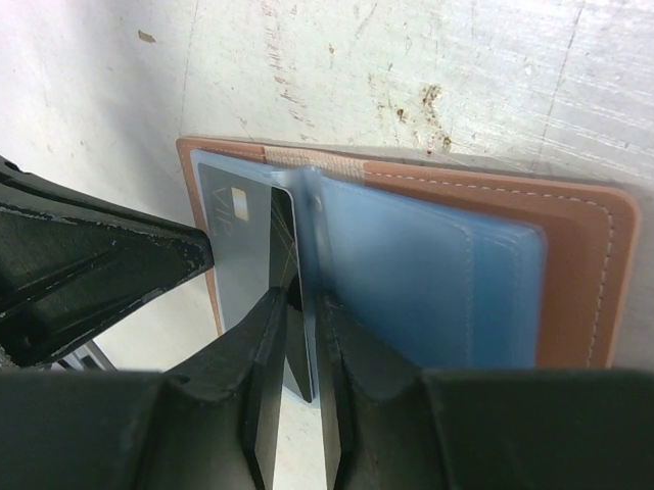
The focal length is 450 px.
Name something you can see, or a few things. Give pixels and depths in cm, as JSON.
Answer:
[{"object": "dark card", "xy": [247, 230], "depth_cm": 15.7}, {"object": "card holder", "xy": [584, 255], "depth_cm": 9.1}]

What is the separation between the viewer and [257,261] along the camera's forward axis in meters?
0.160

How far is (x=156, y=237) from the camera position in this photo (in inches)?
6.64

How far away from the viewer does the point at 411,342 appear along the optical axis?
0.124 meters

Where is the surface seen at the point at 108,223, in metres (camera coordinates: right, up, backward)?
(-0.080, 0.008, -0.160)

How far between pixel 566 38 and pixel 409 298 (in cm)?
6.7

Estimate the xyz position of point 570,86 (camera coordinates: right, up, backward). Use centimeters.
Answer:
(4.4, 2.9, -8.2)

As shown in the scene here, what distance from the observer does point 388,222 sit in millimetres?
115

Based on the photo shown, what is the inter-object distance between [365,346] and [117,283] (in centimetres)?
11.7

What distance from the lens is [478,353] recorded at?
10.9 cm

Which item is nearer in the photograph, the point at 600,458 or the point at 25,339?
the point at 600,458

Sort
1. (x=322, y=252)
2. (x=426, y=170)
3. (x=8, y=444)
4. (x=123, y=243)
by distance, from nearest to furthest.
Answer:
1. (x=8, y=444)
2. (x=426, y=170)
3. (x=322, y=252)
4. (x=123, y=243)

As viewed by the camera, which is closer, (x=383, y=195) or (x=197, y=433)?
(x=197, y=433)

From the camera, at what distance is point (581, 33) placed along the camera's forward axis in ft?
0.254

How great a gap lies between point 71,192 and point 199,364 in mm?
124

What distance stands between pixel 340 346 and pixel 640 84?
0.072 meters

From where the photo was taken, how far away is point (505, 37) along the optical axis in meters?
0.086

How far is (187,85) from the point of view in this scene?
16.4cm
